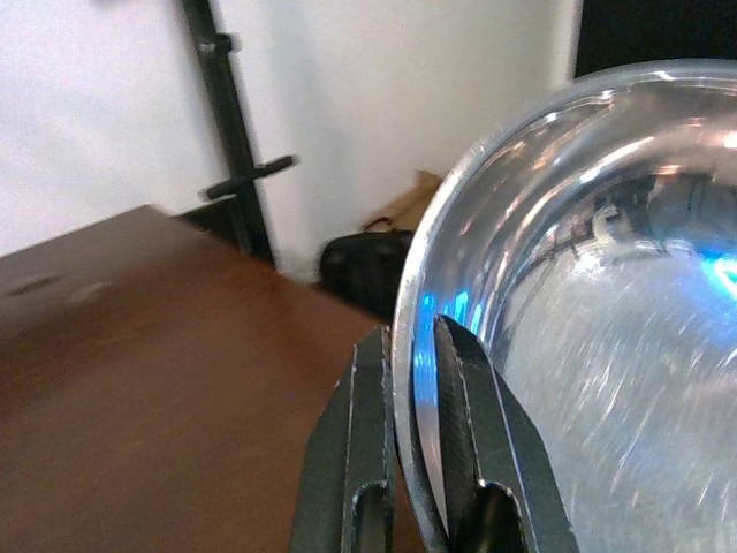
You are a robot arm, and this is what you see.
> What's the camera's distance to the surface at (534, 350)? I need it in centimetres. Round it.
14 cm.
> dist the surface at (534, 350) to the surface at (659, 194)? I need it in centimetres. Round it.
Just about 6 cm.
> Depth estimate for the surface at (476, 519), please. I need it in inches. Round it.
Somewhere near 3 in.
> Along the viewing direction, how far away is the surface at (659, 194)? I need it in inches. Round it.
About 6 in.
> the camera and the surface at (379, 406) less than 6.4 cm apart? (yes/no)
No.
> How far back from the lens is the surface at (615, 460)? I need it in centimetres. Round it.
12 cm or so.
